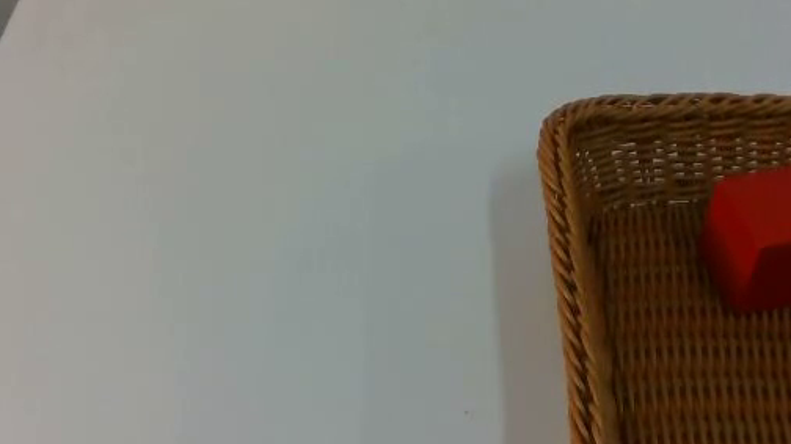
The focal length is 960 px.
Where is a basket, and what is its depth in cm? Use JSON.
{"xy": [567, 316], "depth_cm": 42.9}
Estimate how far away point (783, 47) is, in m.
0.65
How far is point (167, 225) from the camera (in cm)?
55.1
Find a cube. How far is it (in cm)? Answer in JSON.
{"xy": [774, 236], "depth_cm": 45.1}
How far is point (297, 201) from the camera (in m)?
0.56
